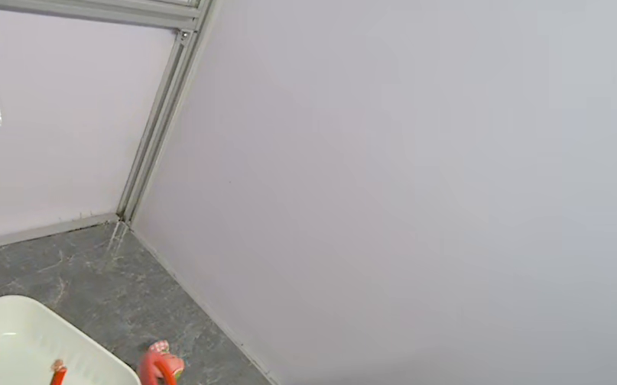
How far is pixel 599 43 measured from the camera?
705 millimetres

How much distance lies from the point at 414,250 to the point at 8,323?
595mm

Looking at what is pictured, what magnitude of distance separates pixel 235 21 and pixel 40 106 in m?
0.346

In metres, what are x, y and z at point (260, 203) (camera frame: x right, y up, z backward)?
(-0.088, -0.019, -0.918)

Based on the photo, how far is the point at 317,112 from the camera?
859 millimetres

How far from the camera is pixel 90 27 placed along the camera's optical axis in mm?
773

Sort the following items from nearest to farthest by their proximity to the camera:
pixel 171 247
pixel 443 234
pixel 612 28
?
pixel 612 28 → pixel 443 234 → pixel 171 247

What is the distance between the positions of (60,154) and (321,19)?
46.4cm

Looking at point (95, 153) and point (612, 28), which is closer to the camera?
point (612, 28)

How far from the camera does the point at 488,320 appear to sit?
2.544ft

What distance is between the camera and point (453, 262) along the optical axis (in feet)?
2.596

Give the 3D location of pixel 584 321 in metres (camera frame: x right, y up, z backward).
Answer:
(0.331, -0.158, -0.729)

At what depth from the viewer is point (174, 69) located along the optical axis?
94.7 cm

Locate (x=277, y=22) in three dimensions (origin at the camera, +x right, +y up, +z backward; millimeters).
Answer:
(-59, 243, -876)

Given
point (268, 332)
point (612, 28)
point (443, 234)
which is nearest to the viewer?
point (612, 28)

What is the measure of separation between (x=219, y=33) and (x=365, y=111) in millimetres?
290

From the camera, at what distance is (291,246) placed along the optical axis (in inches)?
35.30

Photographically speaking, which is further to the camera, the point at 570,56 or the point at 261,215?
the point at 261,215

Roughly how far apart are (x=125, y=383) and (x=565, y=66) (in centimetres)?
64.4

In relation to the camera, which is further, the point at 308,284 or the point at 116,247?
the point at 116,247

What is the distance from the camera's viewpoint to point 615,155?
0.705m

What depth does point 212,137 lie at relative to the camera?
0.952m

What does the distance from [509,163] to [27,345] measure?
2.242 ft
